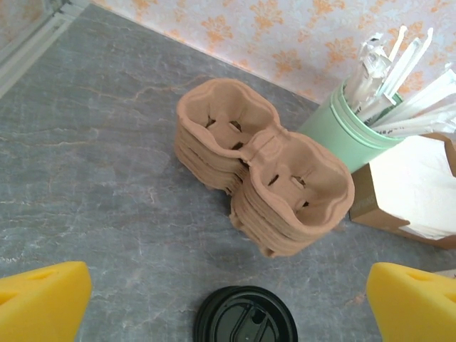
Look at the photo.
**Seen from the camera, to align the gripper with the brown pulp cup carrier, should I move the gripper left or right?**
right

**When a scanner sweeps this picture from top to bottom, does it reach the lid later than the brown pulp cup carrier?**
yes

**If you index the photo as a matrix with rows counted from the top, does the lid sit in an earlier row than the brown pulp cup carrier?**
no

